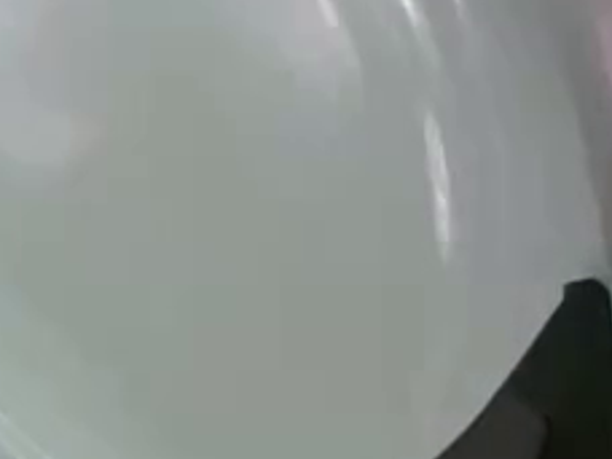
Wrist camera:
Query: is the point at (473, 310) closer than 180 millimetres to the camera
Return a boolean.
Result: True
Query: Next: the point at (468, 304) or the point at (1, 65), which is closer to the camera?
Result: The point at (468, 304)
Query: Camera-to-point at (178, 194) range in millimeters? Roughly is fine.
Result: 164 millimetres
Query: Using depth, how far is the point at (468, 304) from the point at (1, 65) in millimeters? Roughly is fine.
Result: 101 millimetres
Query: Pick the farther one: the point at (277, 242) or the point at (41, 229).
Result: The point at (41, 229)
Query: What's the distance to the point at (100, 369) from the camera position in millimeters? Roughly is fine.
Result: 183 millimetres
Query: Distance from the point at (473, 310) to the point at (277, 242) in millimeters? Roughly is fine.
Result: 38 millimetres
